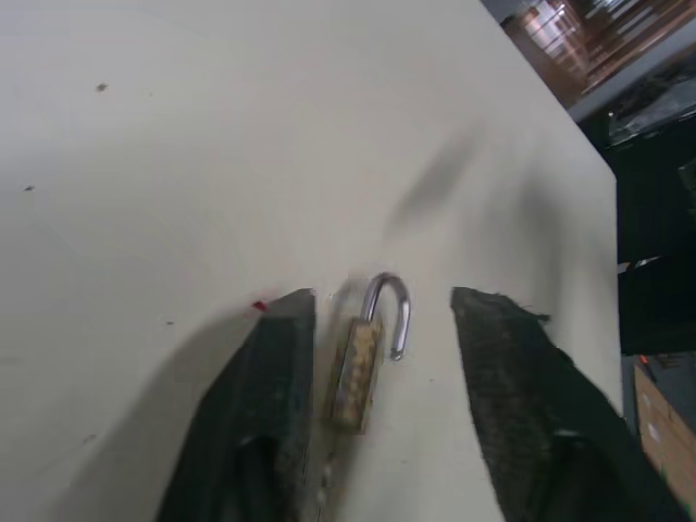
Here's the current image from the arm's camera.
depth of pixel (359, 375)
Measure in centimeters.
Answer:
Pixel (359, 375) sits about 11.5 centimeters away.
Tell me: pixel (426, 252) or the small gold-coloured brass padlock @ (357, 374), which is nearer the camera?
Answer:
It looks like the small gold-coloured brass padlock @ (357, 374) is nearer.
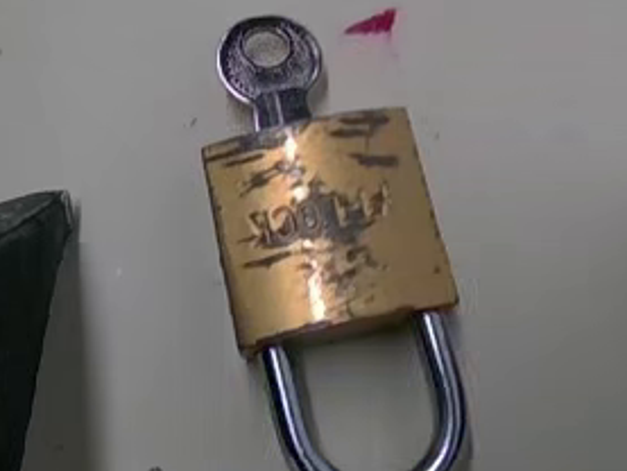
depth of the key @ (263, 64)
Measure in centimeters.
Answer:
The key @ (263, 64) sits about 10.8 centimeters away.
